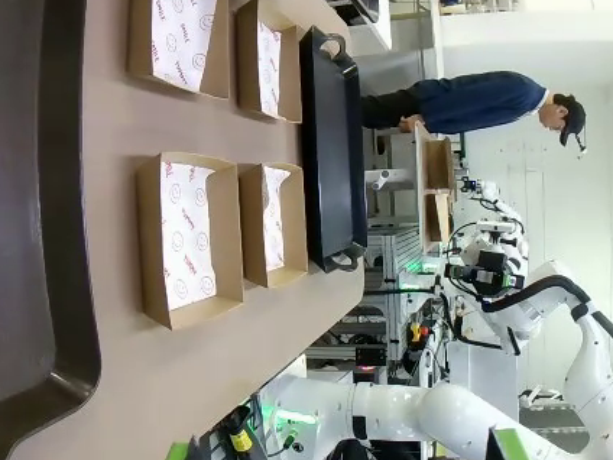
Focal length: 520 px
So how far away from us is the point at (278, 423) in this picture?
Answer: About 0.968 metres.
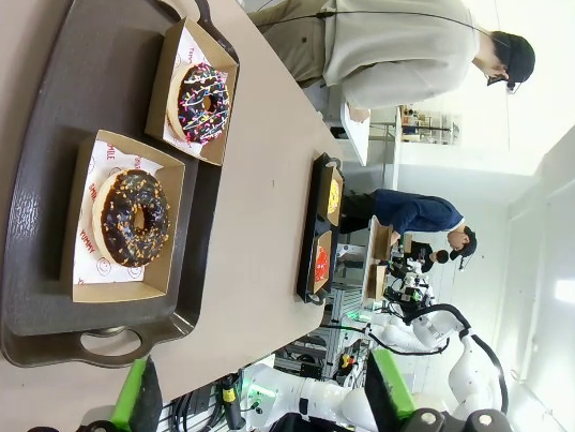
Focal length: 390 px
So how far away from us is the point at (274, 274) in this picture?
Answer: About 0.823 metres.
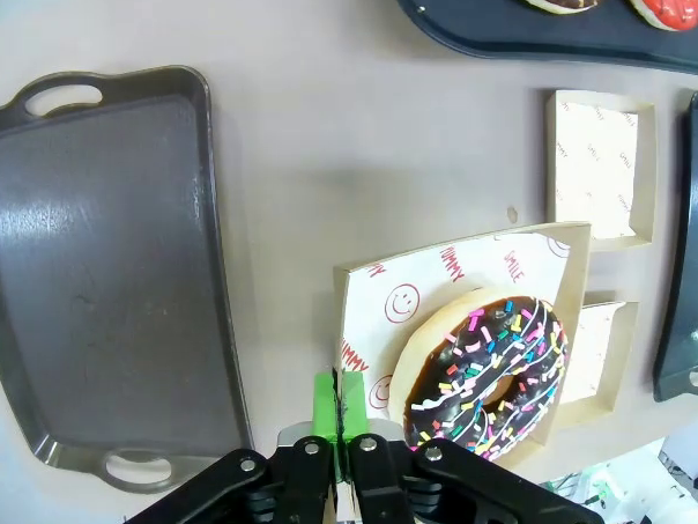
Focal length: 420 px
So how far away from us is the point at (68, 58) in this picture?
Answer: About 0.287 metres.
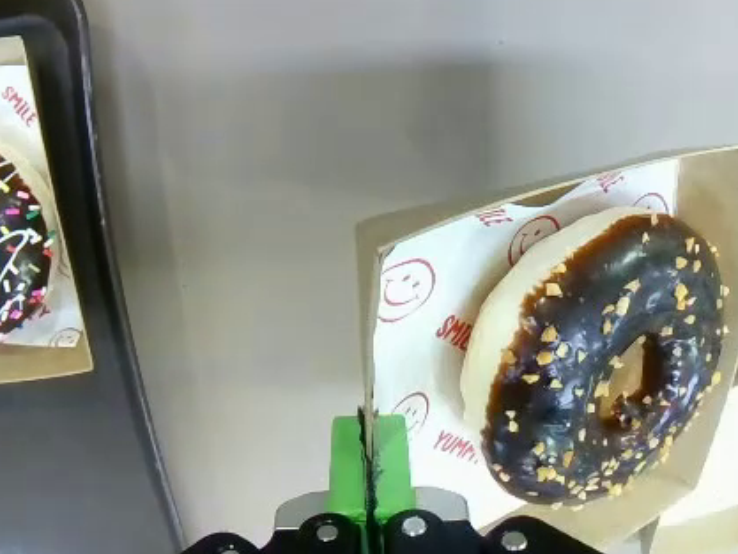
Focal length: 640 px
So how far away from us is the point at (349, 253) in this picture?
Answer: About 0.300 metres.
